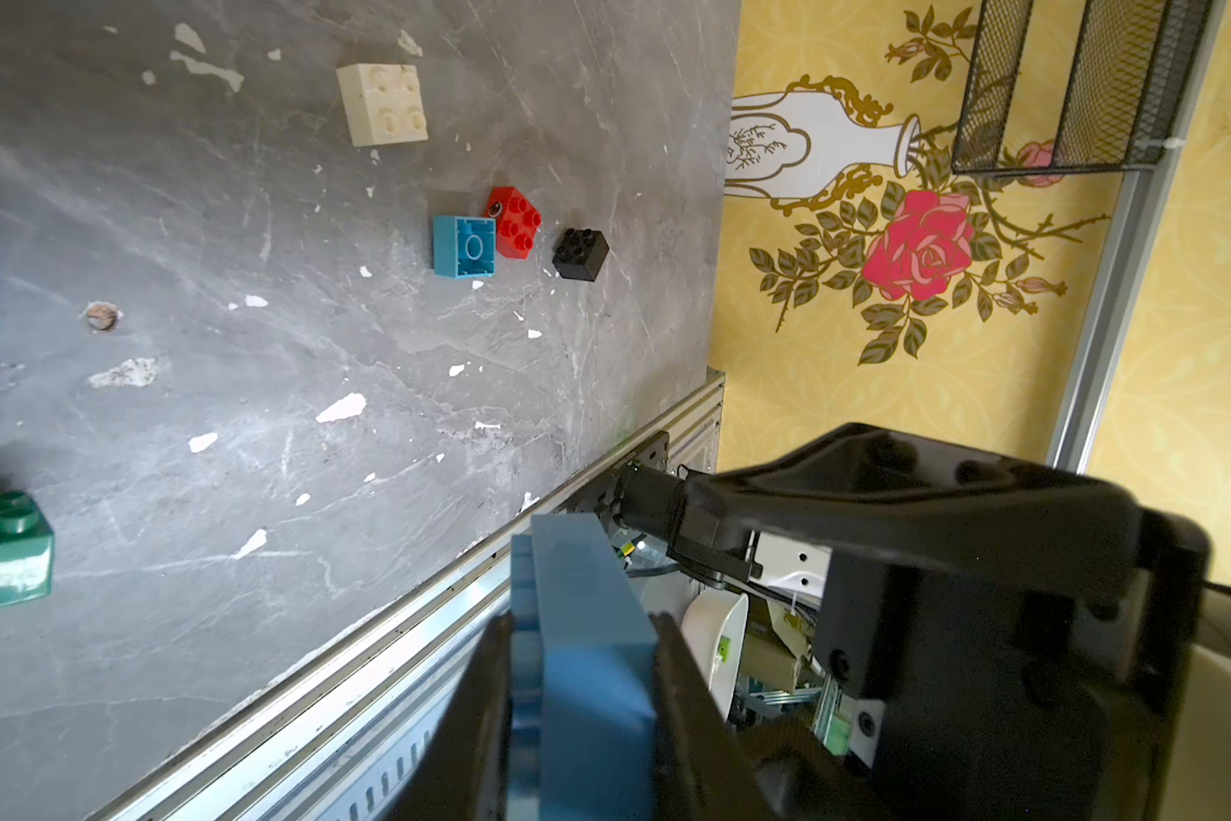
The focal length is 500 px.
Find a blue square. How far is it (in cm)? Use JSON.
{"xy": [464, 236], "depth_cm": 28.6}
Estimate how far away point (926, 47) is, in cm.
57.9
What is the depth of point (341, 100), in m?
0.24
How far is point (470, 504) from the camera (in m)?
0.36
